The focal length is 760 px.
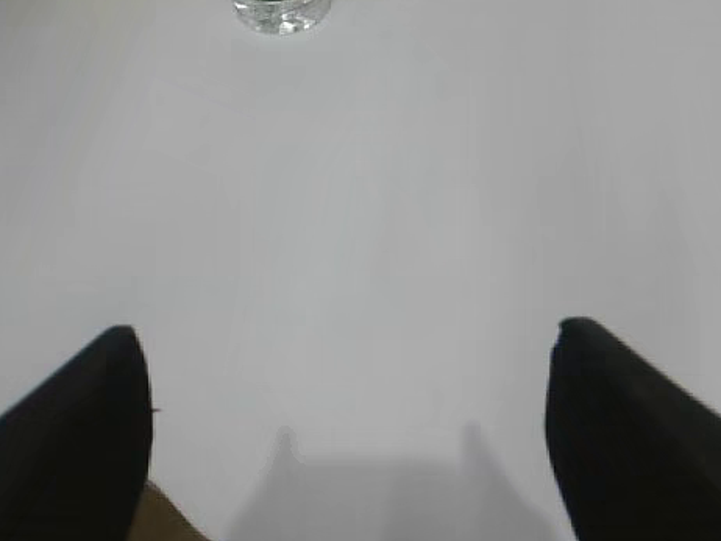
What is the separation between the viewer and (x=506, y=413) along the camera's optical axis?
28.4cm

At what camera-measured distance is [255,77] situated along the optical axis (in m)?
0.395

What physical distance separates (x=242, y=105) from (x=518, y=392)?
0.656ft

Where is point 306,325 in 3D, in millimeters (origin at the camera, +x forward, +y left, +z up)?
(310, 22, -22)

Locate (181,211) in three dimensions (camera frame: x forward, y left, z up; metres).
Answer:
(0.348, 0.081, 0.027)

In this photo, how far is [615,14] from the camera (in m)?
0.402

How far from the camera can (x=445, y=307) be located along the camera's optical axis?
1.017 ft

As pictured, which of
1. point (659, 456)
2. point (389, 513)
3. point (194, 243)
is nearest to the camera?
point (659, 456)

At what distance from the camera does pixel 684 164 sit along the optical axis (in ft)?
1.123

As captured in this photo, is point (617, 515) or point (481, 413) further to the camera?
point (481, 413)

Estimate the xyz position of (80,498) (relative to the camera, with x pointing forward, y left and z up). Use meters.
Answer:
(0.096, 0.034, -0.028)

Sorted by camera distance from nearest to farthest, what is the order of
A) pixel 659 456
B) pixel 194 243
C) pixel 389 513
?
pixel 659 456 < pixel 389 513 < pixel 194 243

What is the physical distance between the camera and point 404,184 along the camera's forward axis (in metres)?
0.348

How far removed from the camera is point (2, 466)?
0.082 m

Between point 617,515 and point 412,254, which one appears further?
point 412,254

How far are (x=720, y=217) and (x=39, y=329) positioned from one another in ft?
0.942

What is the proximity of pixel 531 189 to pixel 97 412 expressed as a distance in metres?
0.270

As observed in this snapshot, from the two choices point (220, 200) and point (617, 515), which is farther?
point (220, 200)

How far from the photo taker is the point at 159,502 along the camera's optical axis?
0.900 feet

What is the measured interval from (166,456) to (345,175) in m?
0.146

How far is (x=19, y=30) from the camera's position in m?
0.430

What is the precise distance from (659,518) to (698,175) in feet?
0.943

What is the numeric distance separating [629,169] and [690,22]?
110mm
